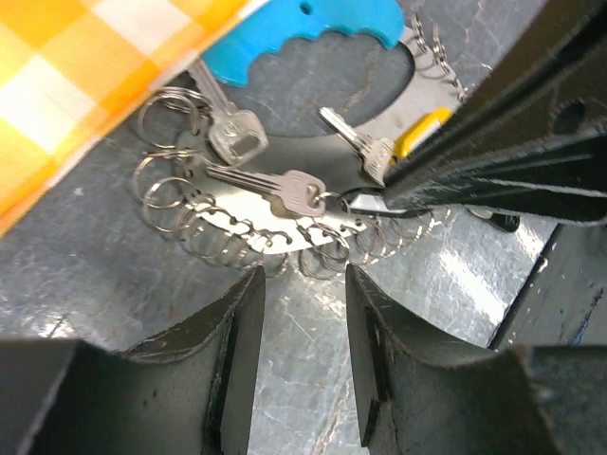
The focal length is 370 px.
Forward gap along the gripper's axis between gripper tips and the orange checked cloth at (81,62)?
Roughly 5.2 centimeters.
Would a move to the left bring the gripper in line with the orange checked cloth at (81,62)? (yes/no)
Yes.
